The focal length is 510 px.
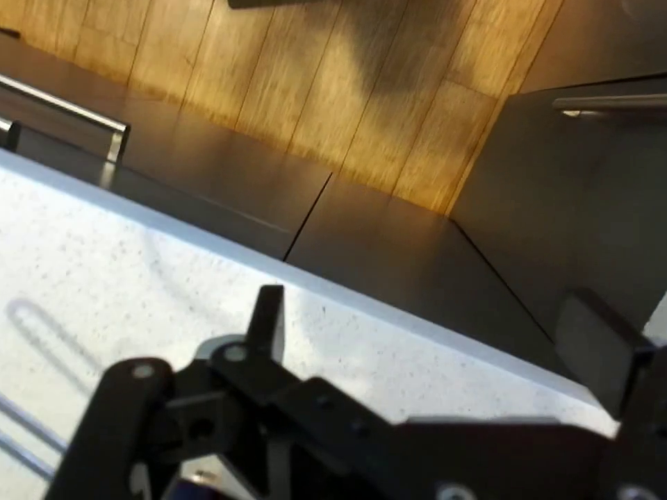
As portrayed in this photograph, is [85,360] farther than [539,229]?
No

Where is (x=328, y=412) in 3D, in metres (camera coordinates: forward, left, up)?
(0.089, 0.001, -0.028)

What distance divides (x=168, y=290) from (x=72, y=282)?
6.9 centimetres

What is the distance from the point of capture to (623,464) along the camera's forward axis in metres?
0.075

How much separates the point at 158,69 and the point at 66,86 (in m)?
0.365

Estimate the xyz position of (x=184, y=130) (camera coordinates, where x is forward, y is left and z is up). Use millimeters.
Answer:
(917, 270, 217)

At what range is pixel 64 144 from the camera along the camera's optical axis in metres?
0.530

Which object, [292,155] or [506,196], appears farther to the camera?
[292,155]

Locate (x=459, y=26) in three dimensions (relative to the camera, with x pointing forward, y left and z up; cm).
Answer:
(112.9, -27.7, 49.4)

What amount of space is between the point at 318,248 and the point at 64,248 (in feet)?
0.812

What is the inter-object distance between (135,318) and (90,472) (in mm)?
301

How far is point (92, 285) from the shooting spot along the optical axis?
357 millimetres

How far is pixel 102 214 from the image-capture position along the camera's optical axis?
0.343 m

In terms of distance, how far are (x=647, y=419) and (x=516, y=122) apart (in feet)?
3.236

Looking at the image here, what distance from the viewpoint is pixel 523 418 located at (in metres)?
0.365

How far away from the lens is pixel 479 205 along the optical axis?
38.76 inches

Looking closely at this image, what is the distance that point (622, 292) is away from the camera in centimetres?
43.1

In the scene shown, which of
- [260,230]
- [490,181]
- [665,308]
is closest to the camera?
[665,308]

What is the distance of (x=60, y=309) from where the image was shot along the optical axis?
0.364 m

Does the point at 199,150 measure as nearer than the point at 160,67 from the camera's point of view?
Yes

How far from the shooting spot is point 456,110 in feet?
3.848

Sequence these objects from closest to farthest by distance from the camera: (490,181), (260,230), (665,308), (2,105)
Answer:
(665,308) < (260,230) < (2,105) < (490,181)

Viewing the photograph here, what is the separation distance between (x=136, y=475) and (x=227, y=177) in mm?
627
